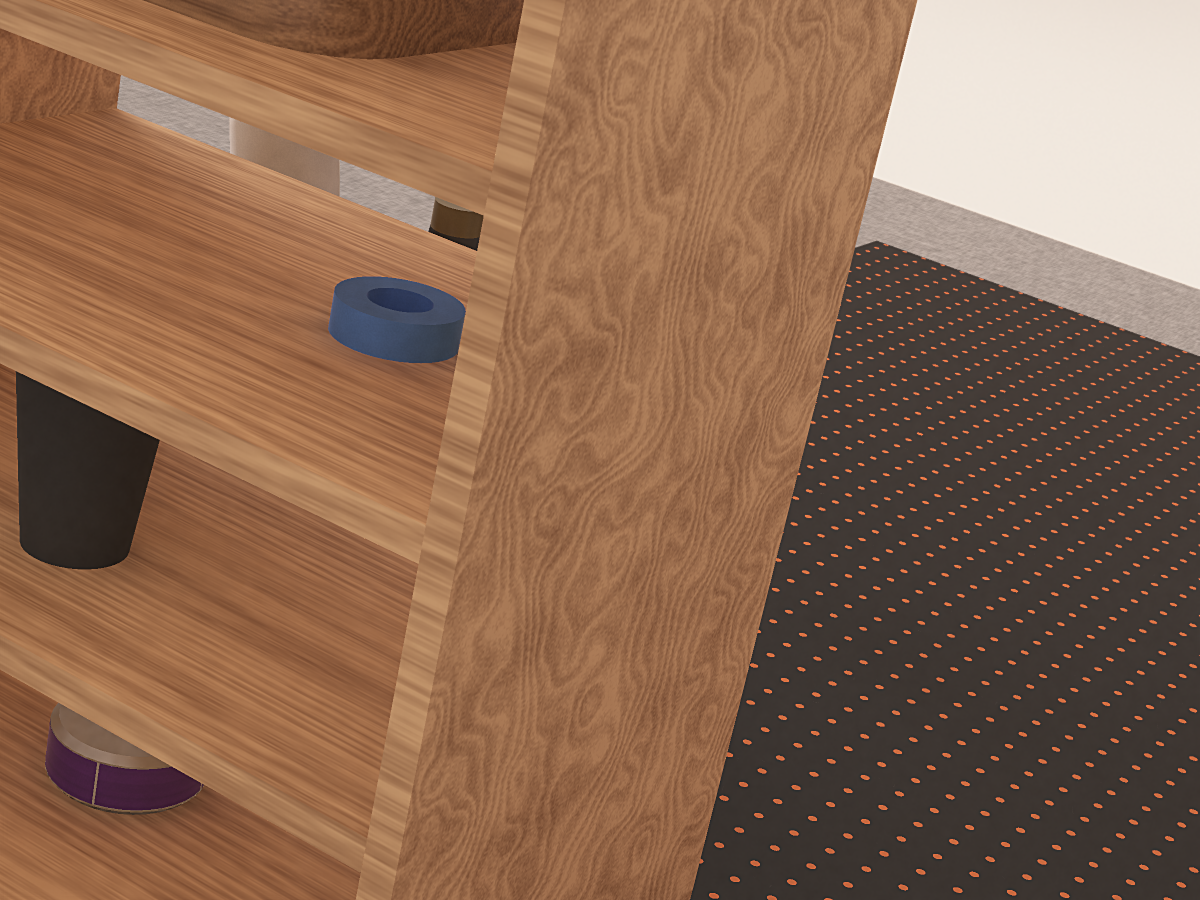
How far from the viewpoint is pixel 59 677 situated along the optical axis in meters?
1.008

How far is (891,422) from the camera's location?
2011 mm

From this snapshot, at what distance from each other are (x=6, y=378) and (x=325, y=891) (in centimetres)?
36.7

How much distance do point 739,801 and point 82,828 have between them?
397 mm

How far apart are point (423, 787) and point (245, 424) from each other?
16.6cm

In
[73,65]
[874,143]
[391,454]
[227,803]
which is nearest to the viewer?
[391,454]

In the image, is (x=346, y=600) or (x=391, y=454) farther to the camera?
(x=346, y=600)

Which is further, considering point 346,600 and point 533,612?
point 346,600

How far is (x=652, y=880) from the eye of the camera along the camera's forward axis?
117.4 cm

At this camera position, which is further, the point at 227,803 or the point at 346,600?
the point at 227,803

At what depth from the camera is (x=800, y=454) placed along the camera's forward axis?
1131mm

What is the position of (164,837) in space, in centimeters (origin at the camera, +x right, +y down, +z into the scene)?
(-22.4, 19.9, 115.7)

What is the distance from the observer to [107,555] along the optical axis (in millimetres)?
1101

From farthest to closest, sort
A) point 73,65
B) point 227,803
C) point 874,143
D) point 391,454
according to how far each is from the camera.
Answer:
point 73,65, point 227,803, point 874,143, point 391,454

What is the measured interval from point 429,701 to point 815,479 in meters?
0.986

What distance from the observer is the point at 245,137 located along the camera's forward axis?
4.603 ft

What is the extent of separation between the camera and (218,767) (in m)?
0.966

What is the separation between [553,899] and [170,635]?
22.0 centimetres

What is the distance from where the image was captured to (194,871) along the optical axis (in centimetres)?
113.4

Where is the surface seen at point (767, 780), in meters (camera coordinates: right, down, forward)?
(0.102, 0.201, 1.371)

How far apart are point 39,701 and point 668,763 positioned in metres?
0.368

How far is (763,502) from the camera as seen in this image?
1113 mm

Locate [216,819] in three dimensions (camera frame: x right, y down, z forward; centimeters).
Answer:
(-20.1, 19.4, 118.1)
